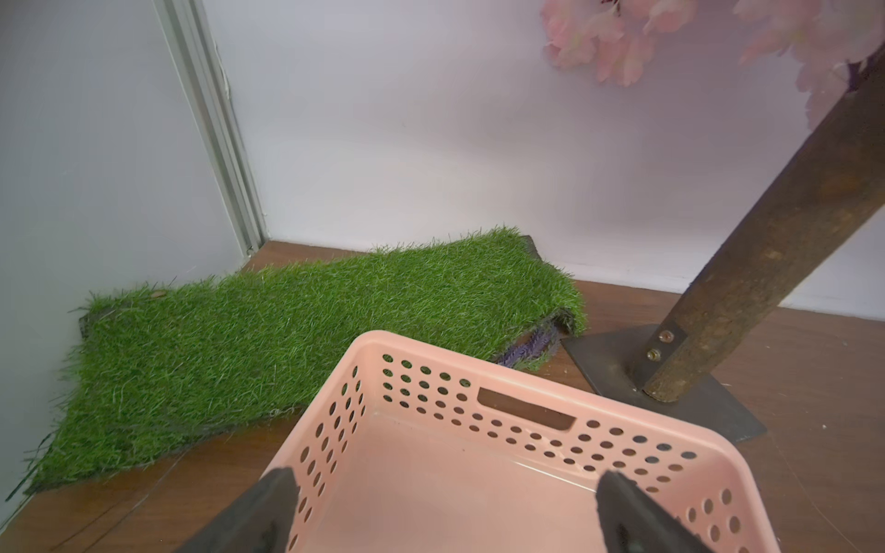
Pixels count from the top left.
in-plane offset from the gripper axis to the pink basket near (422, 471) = left by 2 cm and down by 15 cm
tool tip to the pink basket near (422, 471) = 18 cm
